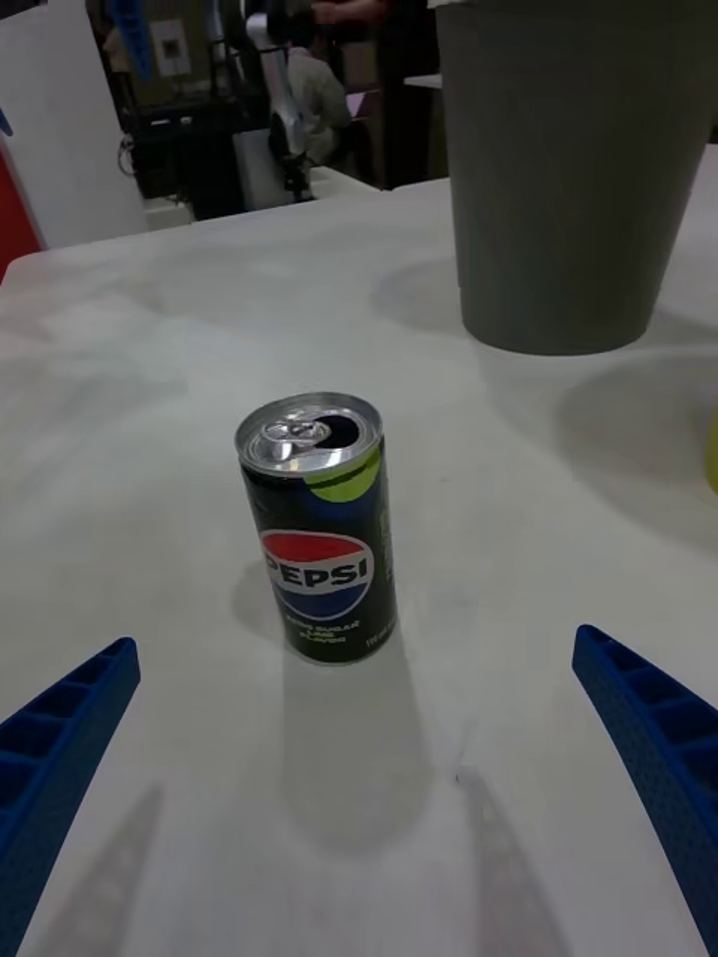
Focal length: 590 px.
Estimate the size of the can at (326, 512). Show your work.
Physical size ≈ 11.0 cm
Edge pixels: (299, 395), (361, 657)
Apparent size = √((361 - 299)² + (657 - 395)²) = 269 px
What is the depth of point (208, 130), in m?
2.115
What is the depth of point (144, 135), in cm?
212.2
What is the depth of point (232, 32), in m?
2.013
